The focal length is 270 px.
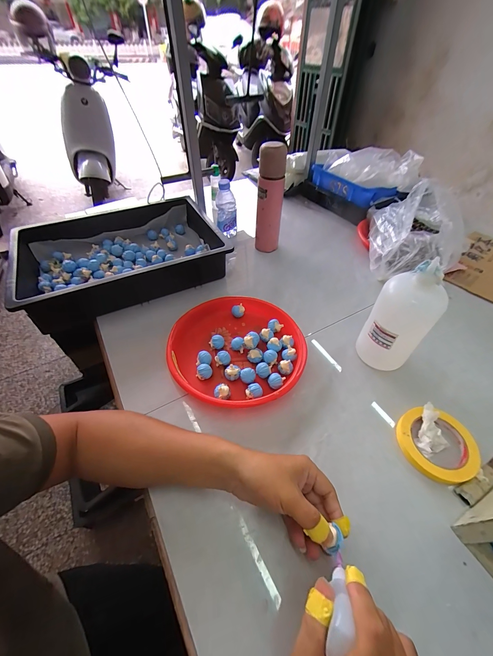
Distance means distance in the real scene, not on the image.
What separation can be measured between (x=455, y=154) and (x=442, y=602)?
2.191 metres

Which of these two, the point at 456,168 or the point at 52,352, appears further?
the point at 456,168

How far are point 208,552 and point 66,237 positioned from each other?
74.1 cm

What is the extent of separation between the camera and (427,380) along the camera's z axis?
0.483m

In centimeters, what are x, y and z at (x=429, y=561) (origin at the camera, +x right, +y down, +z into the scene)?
(22.1, 28.3, 32.4)

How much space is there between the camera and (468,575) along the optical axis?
31.6 cm

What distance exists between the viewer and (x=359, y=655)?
0.202 meters

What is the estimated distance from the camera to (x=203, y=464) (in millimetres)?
338

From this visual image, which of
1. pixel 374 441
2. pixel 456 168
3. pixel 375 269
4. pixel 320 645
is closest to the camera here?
pixel 320 645

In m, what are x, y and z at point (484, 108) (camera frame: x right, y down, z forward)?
(1.334, -1.230, 1.498)

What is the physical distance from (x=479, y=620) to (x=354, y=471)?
0.579 feet

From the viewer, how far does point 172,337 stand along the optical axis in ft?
1.684

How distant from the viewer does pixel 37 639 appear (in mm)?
292

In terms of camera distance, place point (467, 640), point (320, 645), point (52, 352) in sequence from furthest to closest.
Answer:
1. point (52, 352)
2. point (467, 640)
3. point (320, 645)

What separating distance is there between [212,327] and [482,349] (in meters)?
0.543

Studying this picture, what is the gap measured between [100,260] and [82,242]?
0.366 feet

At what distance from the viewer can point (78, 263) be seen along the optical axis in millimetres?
632

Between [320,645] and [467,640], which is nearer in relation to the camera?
[320,645]

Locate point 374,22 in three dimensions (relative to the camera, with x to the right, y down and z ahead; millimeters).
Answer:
(787, -1877, 1644)

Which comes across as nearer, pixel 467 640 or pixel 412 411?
pixel 467 640

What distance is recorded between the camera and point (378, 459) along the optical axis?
0.406 metres

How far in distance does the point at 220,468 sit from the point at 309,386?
21.8 centimetres

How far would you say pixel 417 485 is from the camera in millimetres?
381
